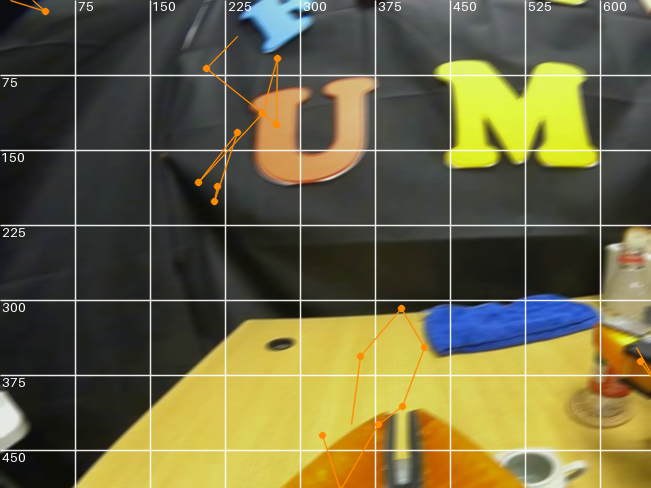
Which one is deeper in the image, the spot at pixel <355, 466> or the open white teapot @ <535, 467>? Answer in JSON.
{"value": "open white teapot @ <535, 467>"}
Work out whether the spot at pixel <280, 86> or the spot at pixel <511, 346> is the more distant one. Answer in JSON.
{"value": "spot at pixel <280, 86>"}
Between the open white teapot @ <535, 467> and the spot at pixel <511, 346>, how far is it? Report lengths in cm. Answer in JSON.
{"value_cm": 33.4}
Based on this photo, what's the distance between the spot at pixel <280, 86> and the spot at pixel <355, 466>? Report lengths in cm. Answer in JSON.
{"value_cm": 85.6}
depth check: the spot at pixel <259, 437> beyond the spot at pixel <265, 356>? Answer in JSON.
{"value": false}
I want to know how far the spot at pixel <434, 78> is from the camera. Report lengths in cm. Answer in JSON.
{"value_cm": 61.7}
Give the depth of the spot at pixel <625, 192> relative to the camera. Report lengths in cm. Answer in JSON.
{"value_cm": 48.2}
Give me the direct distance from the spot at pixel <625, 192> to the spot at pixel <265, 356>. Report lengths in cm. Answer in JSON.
{"value_cm": 82.4}
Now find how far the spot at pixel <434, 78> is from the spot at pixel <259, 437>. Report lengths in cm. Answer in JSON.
{"value_cm": 79.1}
